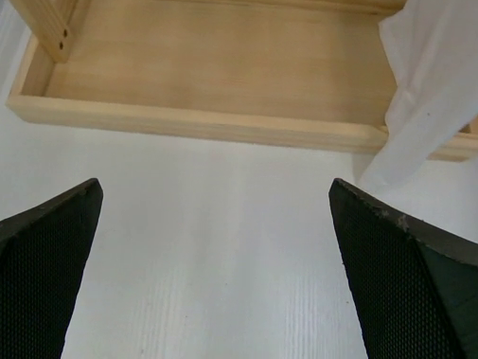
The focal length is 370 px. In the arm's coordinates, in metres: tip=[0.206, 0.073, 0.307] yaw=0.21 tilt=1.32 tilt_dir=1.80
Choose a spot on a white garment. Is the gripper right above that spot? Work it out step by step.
White garment: at (455, 44)
Going straight down, the gripper lands at: (226, 267)
Offset right in the picture: about 0.209 m
Offset up in the picture: about 0.172 m
Picture right, in the arm's axes = (cos(yaw), sin(yaw)) = (cos(0.21), sin(0.21)) = (0.978, 0.208)
Picture up, in the arm's axes = (-sin(yaw), cos(yaw)) = (-0.208, 0.978)
Move = offset right * picture right + offset up * picture up = 0.209 * (0.978, 0.208) + 0.172 * (-0.208, 0.978) = (0.169, 0.212) m
Goal = tip + move = (0.206, 0.073) + (0.169, 0.212) = (0.375, 0.285) m
Length of the move = sqrt(0.169^2 + 0.212^2) = 0.271 m
Lined up (within 0.02 m)? 0.271 >= 0.02, so no
